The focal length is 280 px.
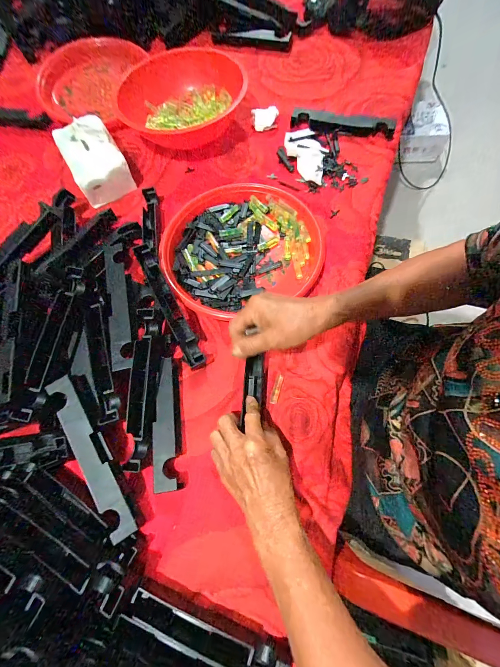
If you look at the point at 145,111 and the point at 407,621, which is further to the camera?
the point at 145,111

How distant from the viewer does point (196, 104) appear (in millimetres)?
595

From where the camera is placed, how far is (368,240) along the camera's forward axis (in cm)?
47.1

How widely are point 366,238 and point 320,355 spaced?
22.5 centimetres

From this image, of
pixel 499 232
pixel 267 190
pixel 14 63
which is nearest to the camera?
pixel 499 232

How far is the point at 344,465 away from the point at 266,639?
20.6 centimetres

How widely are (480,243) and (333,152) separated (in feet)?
1.148

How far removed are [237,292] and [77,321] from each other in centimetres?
22.6

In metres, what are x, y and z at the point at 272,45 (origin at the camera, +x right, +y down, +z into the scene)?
(0.053, -0.679, 0.667)

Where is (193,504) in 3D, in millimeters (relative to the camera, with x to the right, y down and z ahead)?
(-67, 201, 332)

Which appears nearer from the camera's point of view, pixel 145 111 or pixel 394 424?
pixel 394 424

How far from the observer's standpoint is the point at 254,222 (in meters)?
0.480

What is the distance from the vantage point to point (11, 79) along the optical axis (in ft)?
2.635

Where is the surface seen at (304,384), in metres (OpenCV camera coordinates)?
(0.074, 0.069, 0.383)

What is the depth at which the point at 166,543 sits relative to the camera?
32.0cm

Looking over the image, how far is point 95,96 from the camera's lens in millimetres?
645

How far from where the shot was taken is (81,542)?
292 millimetres

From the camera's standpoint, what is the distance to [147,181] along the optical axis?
0.578m

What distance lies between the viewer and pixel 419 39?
59.8cm

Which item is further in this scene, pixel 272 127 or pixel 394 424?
pixel 272 127

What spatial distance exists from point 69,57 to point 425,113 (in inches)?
47.69

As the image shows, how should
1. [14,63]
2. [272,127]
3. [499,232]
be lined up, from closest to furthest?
1. [499,232]
2. [272,127]
3. [14,63]

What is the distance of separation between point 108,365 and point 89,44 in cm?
87.6
